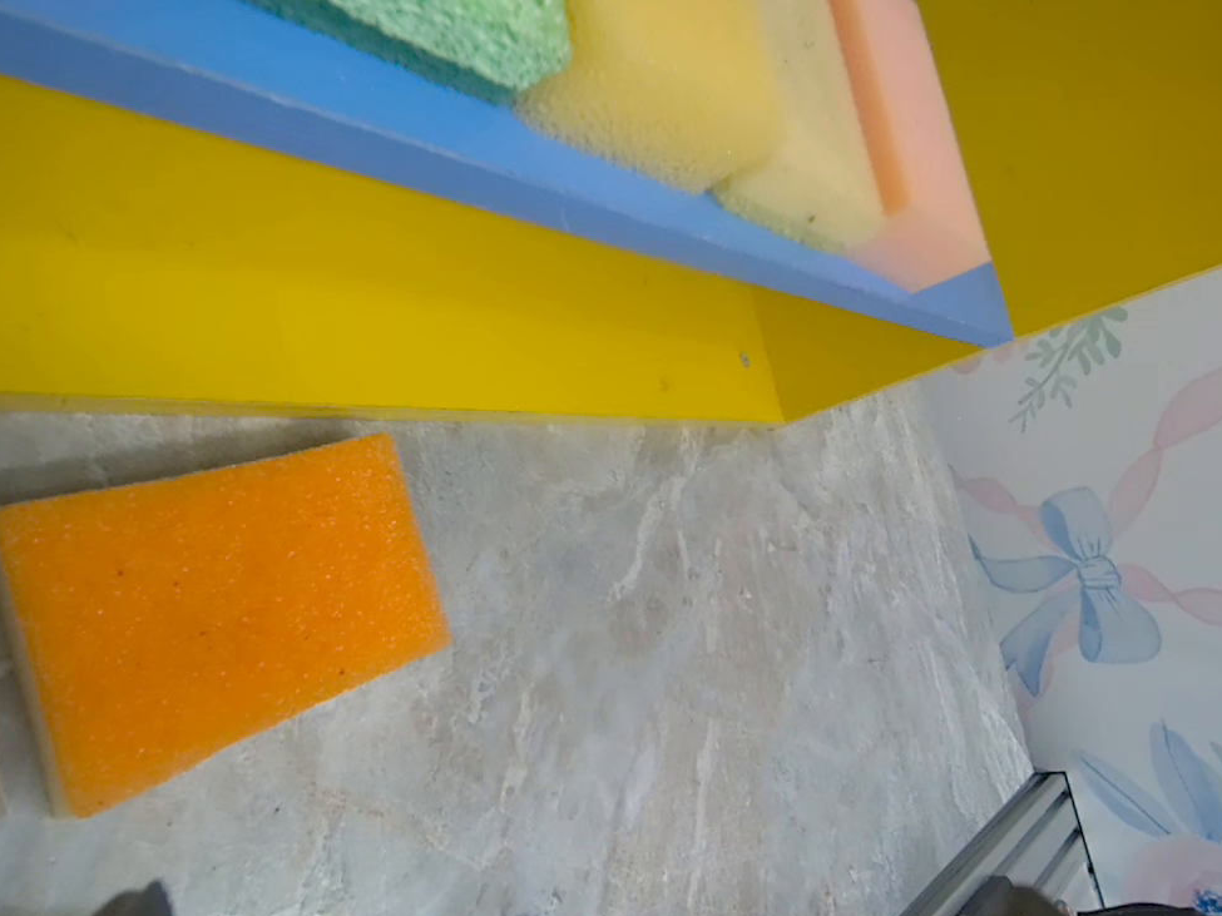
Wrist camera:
> Suppose another picture is butted against this photo's left edge. Is the orange sponge located at column 208, row 600 nearer that shared border than the opposite edge?
yes
> From the camera's view, which of right or left makes the statement 'the orange sponge located at column 208, row 600 lies to the ___ of the pale yellow sponge located at column 667, row 89' true?
left
> To drag the dull yellow sponge located at column 810, row 193 toward the centre of the photo, which way should it be pulled, right or left?
left
